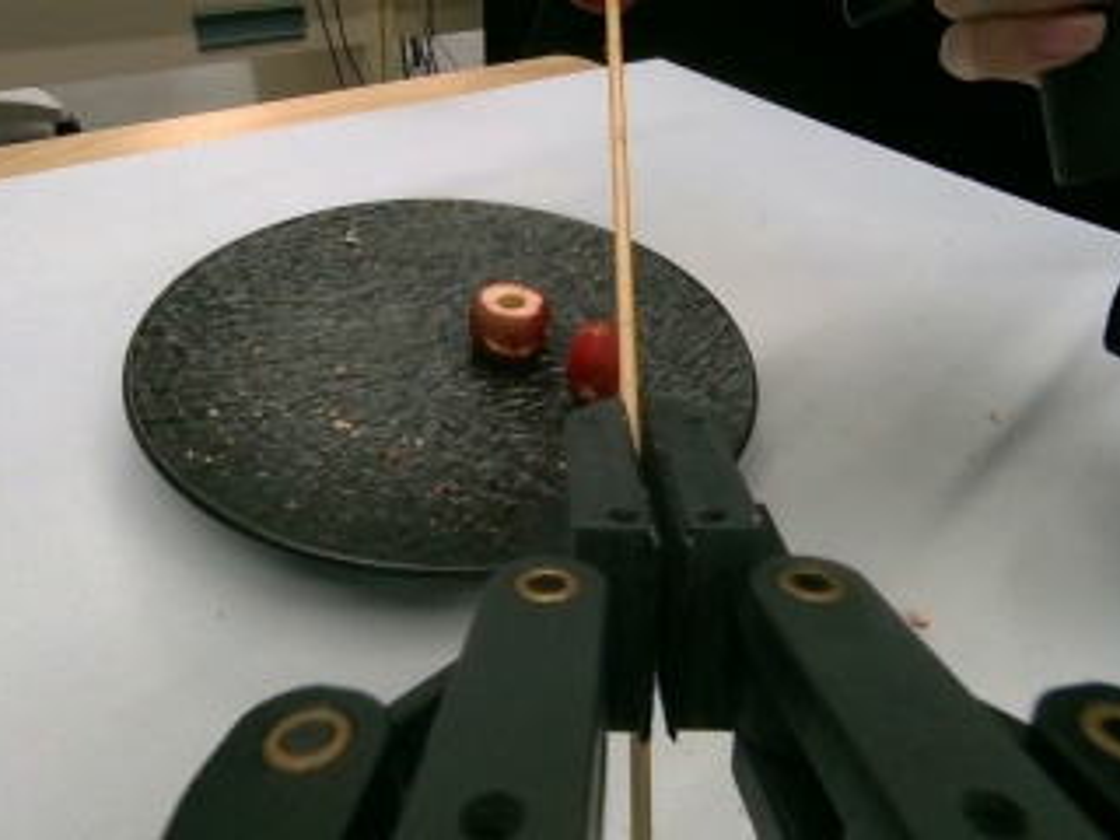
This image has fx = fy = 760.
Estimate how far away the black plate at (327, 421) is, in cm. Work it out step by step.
Physical size: about 14.2 cm
Edges: (131, 348), (572, 403)
Apparent size = sqrt((572 - 131)^2 + (403 - 348)^2) = 444 px
Distance = focal length * physical size / apparent size = 760 * 14.2 / 444 = 24.3 cm
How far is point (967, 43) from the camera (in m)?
0.20
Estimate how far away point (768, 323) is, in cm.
33.8
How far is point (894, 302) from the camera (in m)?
0.36
